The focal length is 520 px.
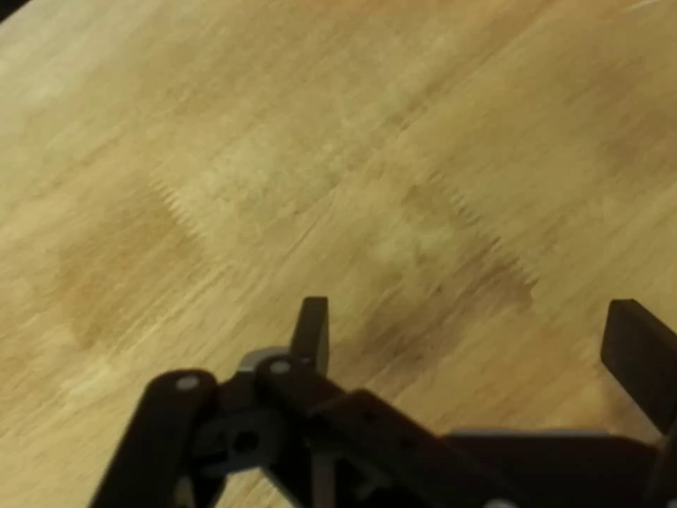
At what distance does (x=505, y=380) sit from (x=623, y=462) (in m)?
0.08

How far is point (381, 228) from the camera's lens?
0.608ft

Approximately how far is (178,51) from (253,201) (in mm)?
71

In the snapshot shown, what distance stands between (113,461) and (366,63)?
0.16 metres

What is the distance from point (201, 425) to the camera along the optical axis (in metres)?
0.10

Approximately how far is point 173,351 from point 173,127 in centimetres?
8.6

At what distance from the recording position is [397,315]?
17.9 centimetres

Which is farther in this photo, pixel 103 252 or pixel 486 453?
pixel 103 252

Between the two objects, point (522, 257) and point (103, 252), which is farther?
point (103, 252)

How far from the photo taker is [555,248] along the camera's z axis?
175mm

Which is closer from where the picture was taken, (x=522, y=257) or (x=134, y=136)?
(x=522, y=257)

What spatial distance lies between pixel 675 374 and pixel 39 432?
0.20 metres

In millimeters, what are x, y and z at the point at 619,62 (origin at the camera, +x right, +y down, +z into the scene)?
(102, -70, 183)

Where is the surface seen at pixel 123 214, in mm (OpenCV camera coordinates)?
(-81, -15, 201)

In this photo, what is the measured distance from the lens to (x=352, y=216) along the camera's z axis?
18.8 cm

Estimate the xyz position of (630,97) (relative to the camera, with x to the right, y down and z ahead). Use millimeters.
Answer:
(105, -56, 180)

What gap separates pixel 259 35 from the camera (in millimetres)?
206

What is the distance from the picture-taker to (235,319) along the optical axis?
187 mm

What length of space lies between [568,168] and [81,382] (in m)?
0.19

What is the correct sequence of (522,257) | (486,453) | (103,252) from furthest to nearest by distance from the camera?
(103,252), (522,257), (486,453)

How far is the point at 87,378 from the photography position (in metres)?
0.19

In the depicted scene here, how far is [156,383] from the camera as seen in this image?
11.0 cm

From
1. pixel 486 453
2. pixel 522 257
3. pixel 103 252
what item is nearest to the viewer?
pixel 486 453
